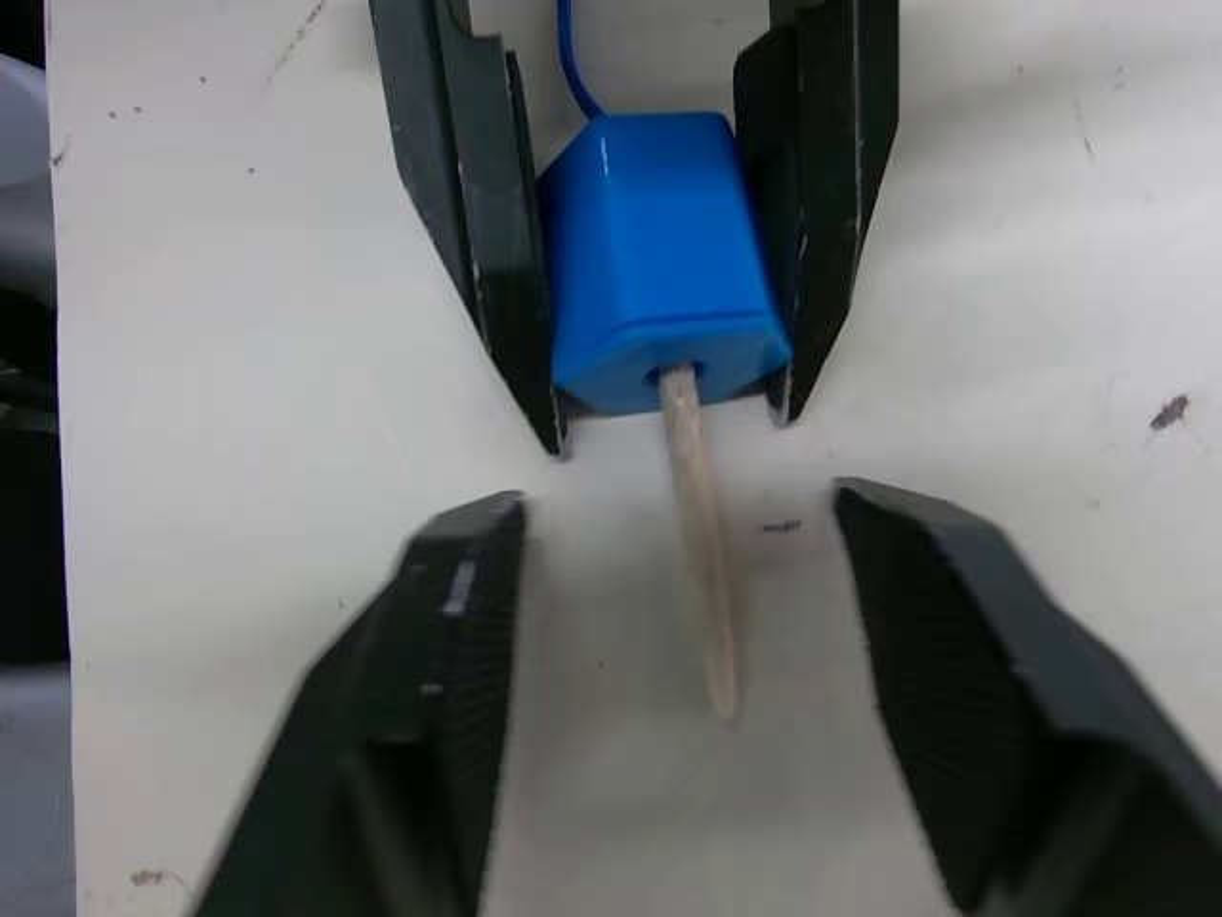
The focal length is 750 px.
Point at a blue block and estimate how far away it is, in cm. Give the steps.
Position in the image: (655, 262)
Edge pixels: (640, 116), (671, 366)
Size in the image = sqrt((671 - 640)**2 + (366 - 116)**2) = 252 px
Actual size ~ 3.2 cm
Depth = focal length * actual size / size in the image = 750 * 3.2 / 252 = 9.5 cm
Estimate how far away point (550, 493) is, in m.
0.105
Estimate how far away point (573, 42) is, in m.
0.124
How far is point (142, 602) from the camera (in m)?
0.102
